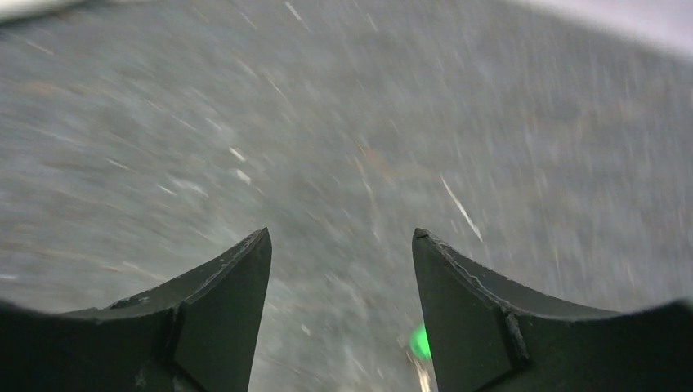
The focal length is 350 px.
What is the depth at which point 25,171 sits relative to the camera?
1.125 feet

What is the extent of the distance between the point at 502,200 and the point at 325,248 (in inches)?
7.33

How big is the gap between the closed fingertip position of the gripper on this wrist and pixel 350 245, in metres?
0.19

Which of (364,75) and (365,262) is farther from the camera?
(364,75)

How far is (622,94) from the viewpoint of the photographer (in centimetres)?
41.7

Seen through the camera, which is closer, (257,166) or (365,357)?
(365,357)

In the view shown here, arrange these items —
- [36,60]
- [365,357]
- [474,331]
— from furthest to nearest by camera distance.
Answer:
1. [36,60]
2. [365,357]
3. [474,331]

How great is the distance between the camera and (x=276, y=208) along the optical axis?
1.125 feet

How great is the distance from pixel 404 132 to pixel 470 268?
293 millimetres

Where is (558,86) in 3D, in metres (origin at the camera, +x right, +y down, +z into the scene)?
(0.253, -0.131, 0.415)

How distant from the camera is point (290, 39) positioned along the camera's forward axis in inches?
16.40

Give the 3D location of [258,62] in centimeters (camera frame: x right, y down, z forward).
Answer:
(-9.8, -15.4, 40.3)

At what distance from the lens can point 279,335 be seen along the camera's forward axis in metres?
0.30

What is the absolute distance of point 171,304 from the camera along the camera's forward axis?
74 mm

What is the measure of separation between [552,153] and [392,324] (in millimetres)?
255

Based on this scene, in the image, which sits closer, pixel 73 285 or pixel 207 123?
pixel 73 285

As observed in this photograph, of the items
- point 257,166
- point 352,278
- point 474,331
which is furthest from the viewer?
point 257,166

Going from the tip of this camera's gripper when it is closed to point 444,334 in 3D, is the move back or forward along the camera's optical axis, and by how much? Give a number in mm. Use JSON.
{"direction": "back", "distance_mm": 44}

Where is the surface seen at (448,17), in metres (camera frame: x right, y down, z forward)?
(0.131, -0.227, 0.443)

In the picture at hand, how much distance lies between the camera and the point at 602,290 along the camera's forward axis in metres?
0.33

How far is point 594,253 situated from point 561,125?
14.6 centimetres

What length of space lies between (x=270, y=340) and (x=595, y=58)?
495mm

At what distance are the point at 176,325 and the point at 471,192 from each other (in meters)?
0.34

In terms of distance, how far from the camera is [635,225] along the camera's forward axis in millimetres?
358

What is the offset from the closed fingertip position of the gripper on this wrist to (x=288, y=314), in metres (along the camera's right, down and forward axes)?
(-0.048, 0.086, 0.161)

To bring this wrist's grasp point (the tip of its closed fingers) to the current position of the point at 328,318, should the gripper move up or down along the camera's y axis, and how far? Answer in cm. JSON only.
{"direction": "down", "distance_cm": 9.0}

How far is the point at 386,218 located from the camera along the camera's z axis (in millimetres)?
346
